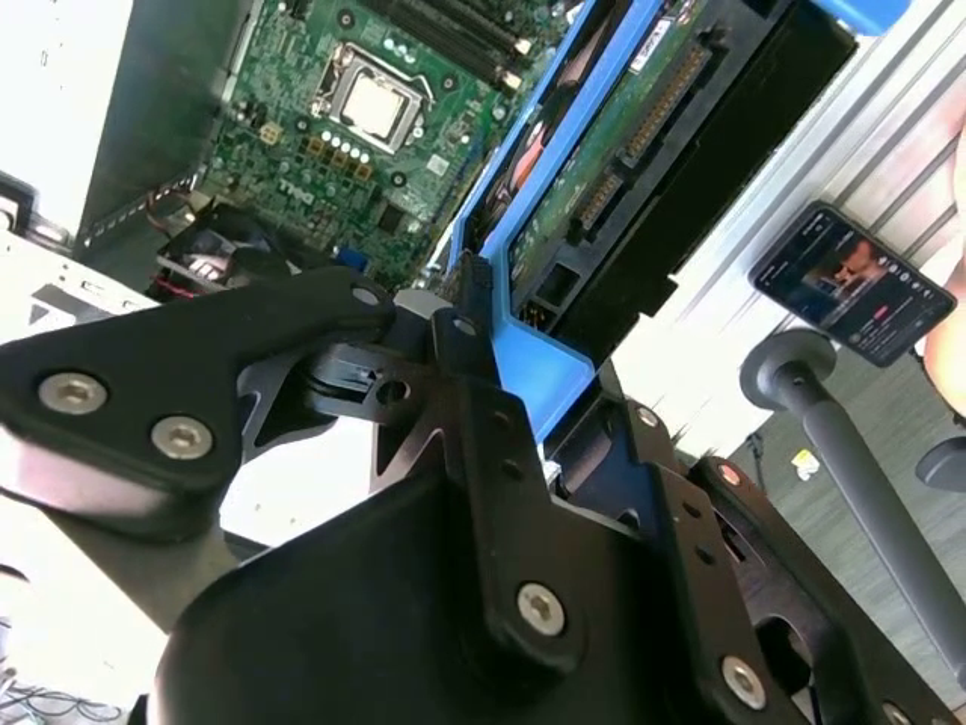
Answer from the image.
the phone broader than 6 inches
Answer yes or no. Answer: No
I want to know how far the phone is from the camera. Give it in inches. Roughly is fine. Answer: 18
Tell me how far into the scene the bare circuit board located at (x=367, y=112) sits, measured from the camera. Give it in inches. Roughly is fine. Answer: 16
